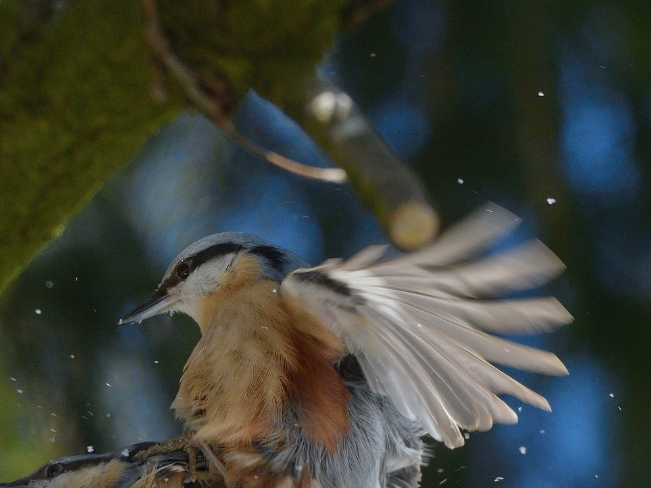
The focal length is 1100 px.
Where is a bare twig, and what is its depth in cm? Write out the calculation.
Location: (373, 168)
Opposite edges: (313, 83), (427, 243)
Size in pixels = √((427 - 313)² + (243 - 83)²) = 196 px
Actual size ≈ 4.8 cm
Depth = focal length · actual size / size in pixels = 1100 · 4.8 / 196 = 26.9 cm
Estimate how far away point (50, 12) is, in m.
0.276
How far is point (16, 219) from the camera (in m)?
0.289
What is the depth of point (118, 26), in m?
0.273
